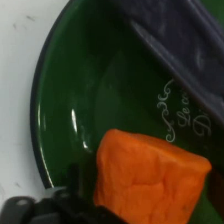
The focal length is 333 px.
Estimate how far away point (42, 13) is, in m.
0.256
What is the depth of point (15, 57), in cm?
25.5
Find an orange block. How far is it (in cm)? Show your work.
Location: (148, 179)
Opposite edges: (96, 161), (196, 203)
Size in pixels = √((196 - 96)² + (203 - 161)²) = 108 px
Real size ≈ 5.8 cm
Depth = focal length · real size / size in pixels = 333 · 5.8 / 108 = 17.9 cm
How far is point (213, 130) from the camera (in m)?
0.222
